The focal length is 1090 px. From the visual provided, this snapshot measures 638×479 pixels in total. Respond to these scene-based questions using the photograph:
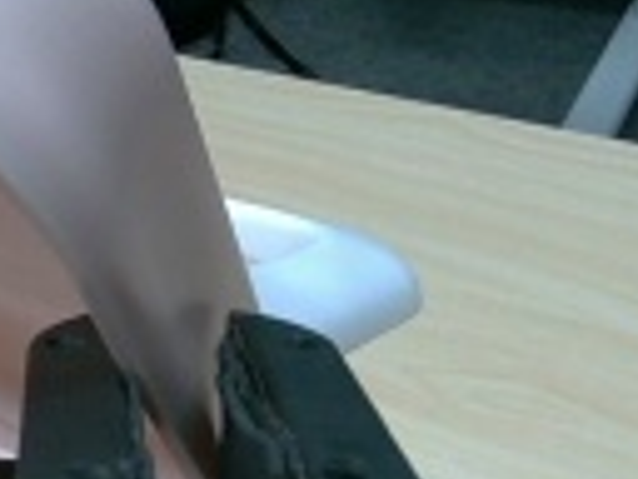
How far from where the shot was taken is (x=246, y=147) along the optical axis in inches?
20.95

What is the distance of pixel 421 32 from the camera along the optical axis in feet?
5.98

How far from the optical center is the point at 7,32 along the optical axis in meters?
0.08

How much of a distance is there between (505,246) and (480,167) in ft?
0.18

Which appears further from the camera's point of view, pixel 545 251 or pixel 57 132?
pixel 545 251

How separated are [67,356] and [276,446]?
0.077ft

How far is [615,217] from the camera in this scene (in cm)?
49.1

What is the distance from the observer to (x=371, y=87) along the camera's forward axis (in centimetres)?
170.9

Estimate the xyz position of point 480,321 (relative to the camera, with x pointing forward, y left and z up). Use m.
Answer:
(0.442, -0.060, -0.033)

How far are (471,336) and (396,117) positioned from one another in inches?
5.88

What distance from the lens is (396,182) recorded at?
511 millimetres

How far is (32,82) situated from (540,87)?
1656 millimetres

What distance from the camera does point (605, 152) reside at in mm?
525

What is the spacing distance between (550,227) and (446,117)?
8.9 centimetres

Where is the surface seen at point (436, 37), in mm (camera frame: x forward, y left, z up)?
(1812, -170, 313)

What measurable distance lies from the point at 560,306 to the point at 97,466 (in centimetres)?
38.8

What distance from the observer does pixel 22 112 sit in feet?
0.25

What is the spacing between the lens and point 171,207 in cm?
9.2

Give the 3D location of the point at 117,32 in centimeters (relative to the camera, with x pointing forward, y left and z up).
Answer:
(8.4, 1.6, 1.6)
